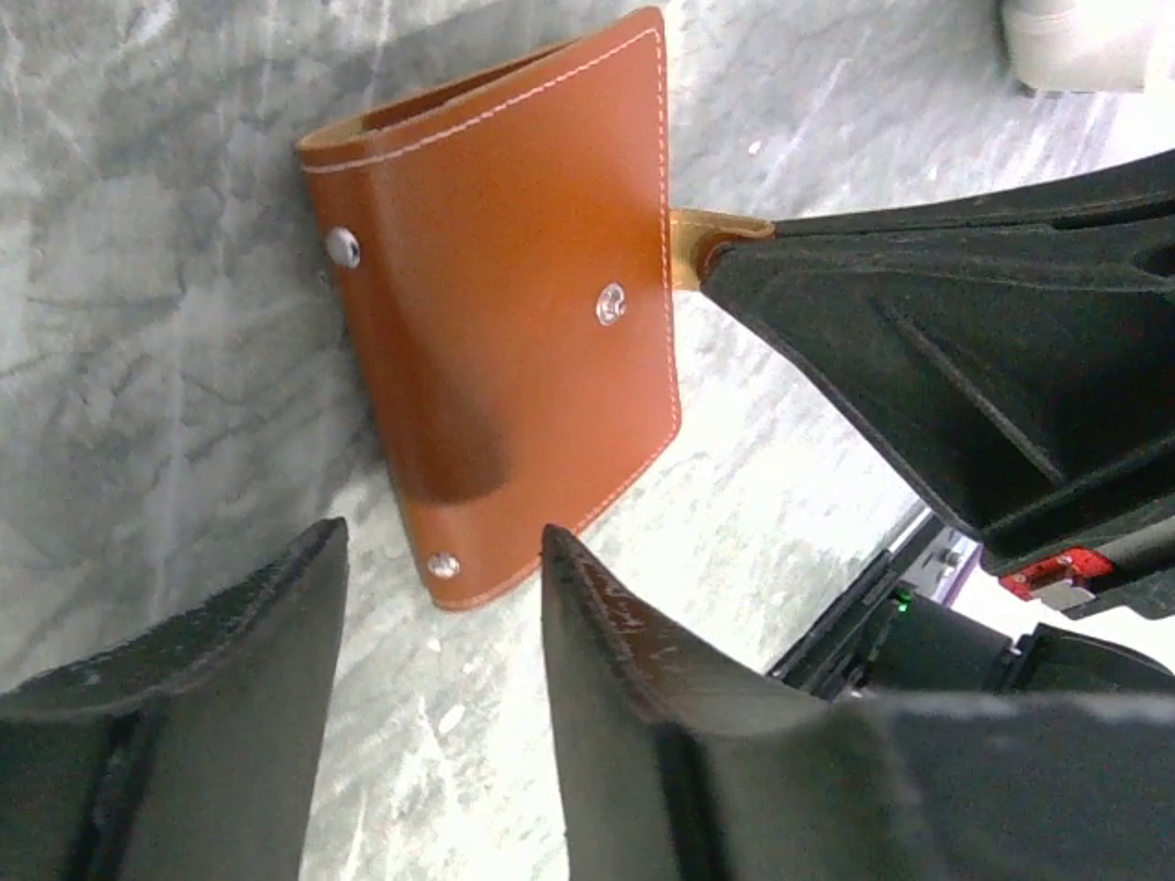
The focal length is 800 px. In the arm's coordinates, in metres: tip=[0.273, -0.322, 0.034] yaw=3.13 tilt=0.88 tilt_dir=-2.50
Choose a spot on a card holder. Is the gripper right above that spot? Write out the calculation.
Card holder: at (507, 239)
Where the gripper would land: (390, 509)
Gap right in the picture: about 0.017 m
Gap up in the picture: about 0.053 m
Picture right, in the arm's axes = (cos(yaw), sin(yaw)) = (cos(3.13), sin(3.13)) = (-1.000, 0.012)
Picture up, in the arm's axes = (-sin(yaw), cos(yaw)) = (-0.012, -1.000)
Move = gap right * picture right + gap up * picture up = 0.017 * (-1.000, 0.012) + 0.053 * (-0.012, -1.000) = (-0.018, -0.053) m
Goal = tip + move = (0.273, -0.322) + (-0.018, -0.053) = (0.255, -0.375) m
Distance to move = sqrt((-0.018)^2 + (-0.053)^2) = 0.056 m
Lined up (within 0.02 m)? 0.056 >= 0.02, so no
